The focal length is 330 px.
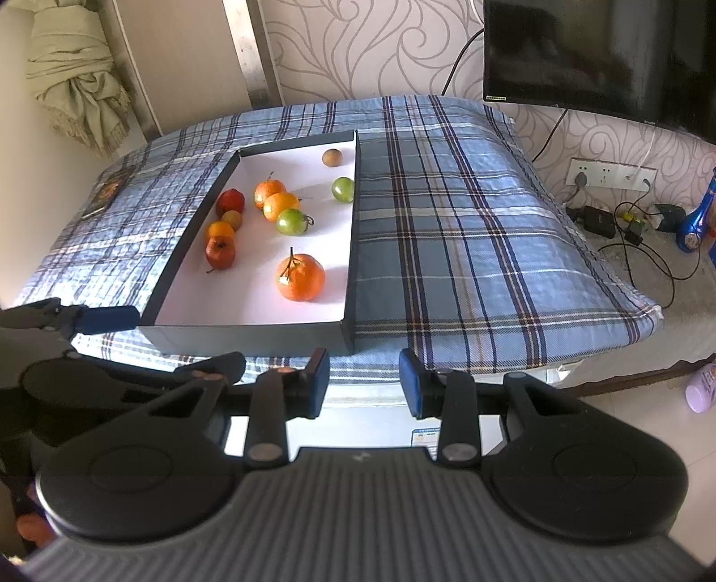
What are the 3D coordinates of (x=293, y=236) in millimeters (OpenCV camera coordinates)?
(-71, -39, 328)

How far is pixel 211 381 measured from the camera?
0.080 metres

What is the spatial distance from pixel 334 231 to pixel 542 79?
1.896 feet

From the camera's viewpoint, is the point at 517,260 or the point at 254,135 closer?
the point at 517,260

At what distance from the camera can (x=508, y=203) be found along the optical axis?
33.9cm

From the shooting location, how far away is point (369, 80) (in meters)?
0.657

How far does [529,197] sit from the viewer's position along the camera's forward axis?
33.9cm

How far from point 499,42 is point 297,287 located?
0.604 metres

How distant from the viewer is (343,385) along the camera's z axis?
23.1 centimetres

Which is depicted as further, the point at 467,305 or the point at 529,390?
the point at 467,305

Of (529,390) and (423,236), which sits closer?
(529,390)

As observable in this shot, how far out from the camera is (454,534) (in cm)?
3.6

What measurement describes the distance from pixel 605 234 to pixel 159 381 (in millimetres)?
1048

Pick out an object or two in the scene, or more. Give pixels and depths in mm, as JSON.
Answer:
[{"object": "brown fruit", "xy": [332, 157], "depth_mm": 411}, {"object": "white floor", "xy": [242, 309], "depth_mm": 273}, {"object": "black TV", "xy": [600, 54], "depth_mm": 447}, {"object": "blue plaid cloth", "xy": [470, 251], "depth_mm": 289}]

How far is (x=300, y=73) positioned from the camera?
2.125ft

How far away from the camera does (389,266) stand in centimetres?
28.7

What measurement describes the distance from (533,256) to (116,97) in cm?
91.4

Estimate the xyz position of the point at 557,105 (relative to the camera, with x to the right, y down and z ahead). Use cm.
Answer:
(42.3, -37.1, 56.8)
